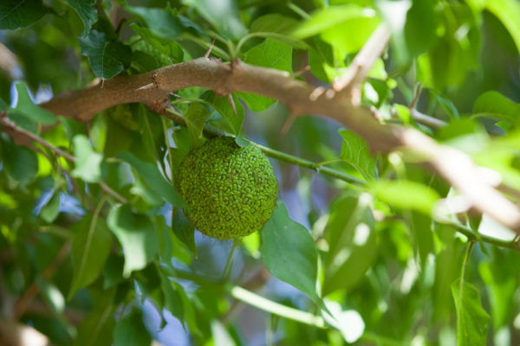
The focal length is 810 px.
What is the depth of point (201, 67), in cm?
72.3
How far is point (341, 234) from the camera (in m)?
0.70
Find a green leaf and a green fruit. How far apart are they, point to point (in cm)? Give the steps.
Green leaf: pixel (290, 253), depth ≈ 85.6 cm
Green fruit: pixel (227, 189), depth ≈ 81.9 cm
Difference in the image plane ≈ 9.4 cm
Depth difference = 85.6 − 81.9 = 3.7 cm
Total distance = √(difference in the image plane² + depth difference²) = √(9.4² + 3.7²) = 10.1 cm
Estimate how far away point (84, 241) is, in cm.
89.7
